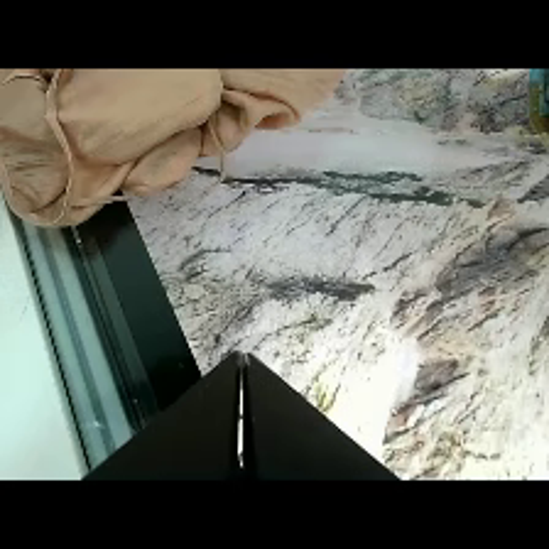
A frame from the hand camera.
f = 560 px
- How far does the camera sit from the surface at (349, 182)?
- 49.2 centimetres
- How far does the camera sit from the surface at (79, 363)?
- 47.5 centimetres
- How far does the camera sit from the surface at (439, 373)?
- 39.4 centimetres
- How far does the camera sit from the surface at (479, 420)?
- 37.4 centimetres
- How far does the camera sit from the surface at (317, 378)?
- 41.3 centimetres
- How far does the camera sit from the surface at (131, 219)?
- 53.3 centimetres
